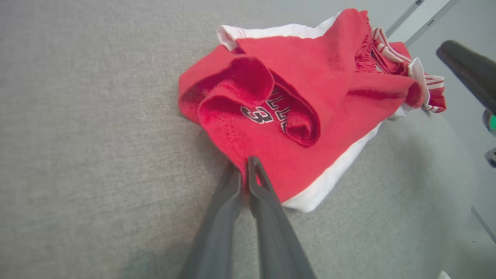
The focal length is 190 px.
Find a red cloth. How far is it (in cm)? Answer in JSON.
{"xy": [285, 100], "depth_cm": 14.4}
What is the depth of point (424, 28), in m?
0.832
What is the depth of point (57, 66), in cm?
10.7
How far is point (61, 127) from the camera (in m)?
0.093
